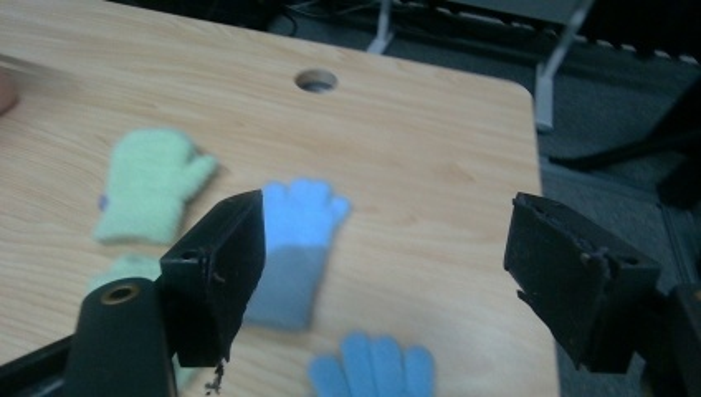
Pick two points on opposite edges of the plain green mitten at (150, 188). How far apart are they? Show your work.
True size ≈ 6.8 cm
Edges: (108, 179), (190, 198)
Apparent size = √((190 − 108)² + (198 − 179)²) = 84 px
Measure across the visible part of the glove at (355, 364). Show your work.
True size ≈ 7.5 cm
Edges: (309, 364), (433, 364)
Apparent size = 433 − 309 = 124 px
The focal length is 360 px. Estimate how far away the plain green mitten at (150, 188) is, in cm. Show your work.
Distance = focal length × true size ÷ apparent size = 360 × 6.8 ÷ 84 = 29.1 cm
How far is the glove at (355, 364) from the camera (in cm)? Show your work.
Distance = focal length × true size ÷ apparent size = 360 × 7.5 ÷ 124 = 21.8 cm
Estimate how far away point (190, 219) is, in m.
0.283
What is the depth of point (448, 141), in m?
0.361
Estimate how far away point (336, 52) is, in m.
0.461
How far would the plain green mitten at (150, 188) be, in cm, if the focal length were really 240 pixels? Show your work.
Distance = focal length × true size ÷ apparent size = 240 × 6.8 ÷ 84 = 19.4 cm
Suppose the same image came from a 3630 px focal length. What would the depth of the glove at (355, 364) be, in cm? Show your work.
Distance = focal length × true size ÷ apparent size = 3630 × 7.5 ÷ 124 = 219.6 cm
